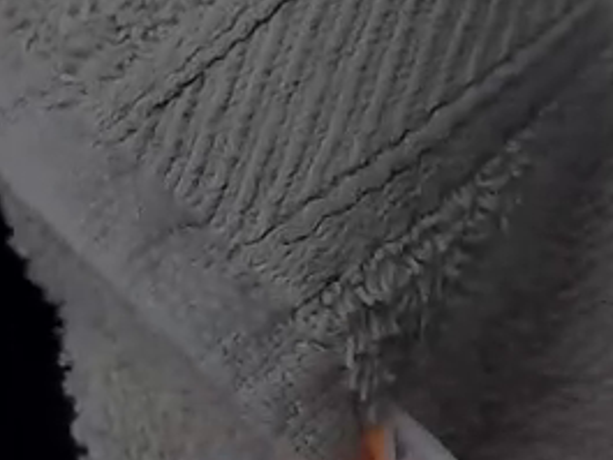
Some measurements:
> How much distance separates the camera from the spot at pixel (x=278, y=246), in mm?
133 mm.
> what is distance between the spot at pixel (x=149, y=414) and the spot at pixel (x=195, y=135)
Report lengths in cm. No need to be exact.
5 cm.
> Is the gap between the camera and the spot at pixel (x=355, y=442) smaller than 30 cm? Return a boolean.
True
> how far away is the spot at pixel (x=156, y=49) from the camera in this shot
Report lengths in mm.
129 mm.
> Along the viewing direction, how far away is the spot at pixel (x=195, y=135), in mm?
131 mm.
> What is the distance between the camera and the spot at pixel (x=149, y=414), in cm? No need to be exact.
17 cm.
